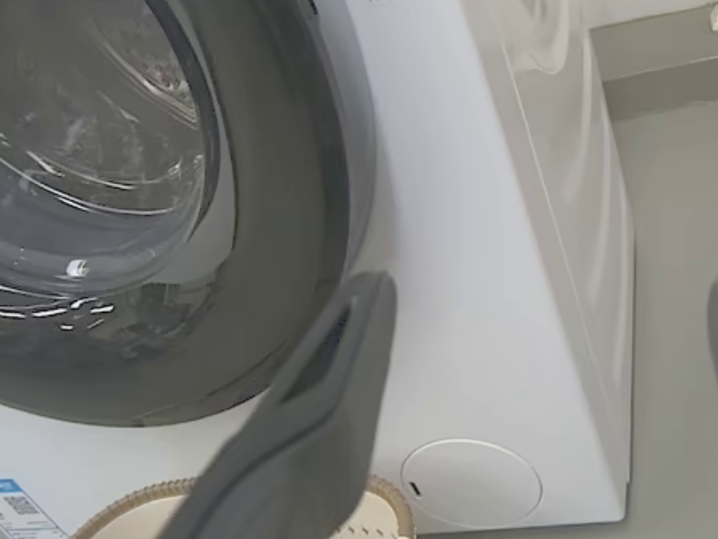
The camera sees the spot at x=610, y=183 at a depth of 78.3 cm.
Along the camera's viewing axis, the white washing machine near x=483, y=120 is 43.2 cm out.
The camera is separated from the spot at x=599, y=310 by 61.8 cm.
